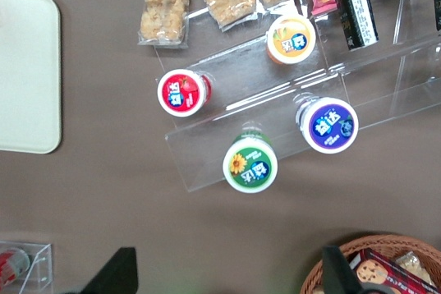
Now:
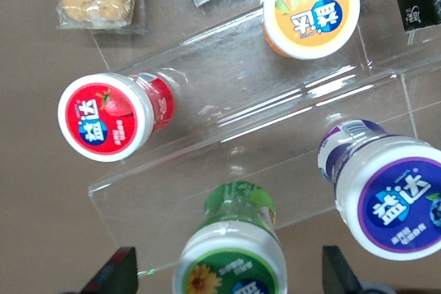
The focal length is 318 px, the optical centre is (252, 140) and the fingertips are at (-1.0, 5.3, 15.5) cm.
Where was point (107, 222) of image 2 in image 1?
[175, 154]
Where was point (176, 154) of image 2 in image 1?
[216, 116]
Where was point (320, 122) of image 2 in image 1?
[298, 98]
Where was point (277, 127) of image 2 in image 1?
[275, 100]
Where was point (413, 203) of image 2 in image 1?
[333, 125]
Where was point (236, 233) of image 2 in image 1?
[254, 140]
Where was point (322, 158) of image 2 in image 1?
[297, 117]
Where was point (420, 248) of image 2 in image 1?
[337, 146]
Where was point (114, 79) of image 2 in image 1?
[188, 72]
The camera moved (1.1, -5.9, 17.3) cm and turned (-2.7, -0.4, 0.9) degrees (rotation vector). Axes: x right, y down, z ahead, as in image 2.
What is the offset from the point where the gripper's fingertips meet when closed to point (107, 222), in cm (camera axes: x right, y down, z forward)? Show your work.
Same point in image 1: (175, 154)
Lens distortion: small
With the camera's turn undone = (175, 154) rotated by (2.7, 0.4, -0.9) degrees = (178, 140)
Shift in y = 140 − 222 = -82 px
Pixels from centre = 140 − 140 = 0 px
Depth = (focal length × move down − pixels from centre × move ahead) / shift = (318 × (-5.9) − 0 × 17.3) / (-82) = (-1876.2 − 0) / (-82) = -1876.2 / (-82) = 22.9 cm
Right of the camera = (x − centre x) × depth / focal length = (107 − 252) × 22.9 / 318 = -10.4 cm
Down from the camera = (y − centre y) × depth / focal length = (222 − 140) × 22.9 / 318 = 5.9 cm
From the fingertips = (right, down, depth) − fingertips = (-10.4, 5.9, 22.9) − (-1.0, 5.3, 15.5) = (-9.4, 0.6, 7.4) cm
Between the fingers? no
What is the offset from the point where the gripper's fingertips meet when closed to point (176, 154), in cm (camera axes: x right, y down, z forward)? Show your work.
Same point in image 1: (216, 116)
Lens distortion: small
With the camera's turn undone = (216, 116) rotated by (2.7, 0.4, -0.9) degrees = (218, 101)
Shift in y = 101 − 154 = -53 px
Pixels from centre = 101 − 140 = -39 px
Depth = (focal length × move down − pixels from centre × move ahead) / shift = (318 × (-5.9) − (-39) × 17.3) / (-53) = (-1876.2 − (-674.7)) / (-53) = -1201.5 / (-53) = 22.7 cm
Right of the camera = (x − centre x) × depth / focal length = (176 − 252) × 22.7 / 318 = -5.4 cm
Down from the camera = (y − centre y) × depth / focal length = (154 − 140) × 22.7 / 318 = 1.0 cm
From the fingertips = (right, down, depth) − fingertips = (-5.4, 1.0, 22.7) − (-1.0, 5.3, 15.5) = (-4.4, -4.3, 7.2) cm
Between the fingers? no
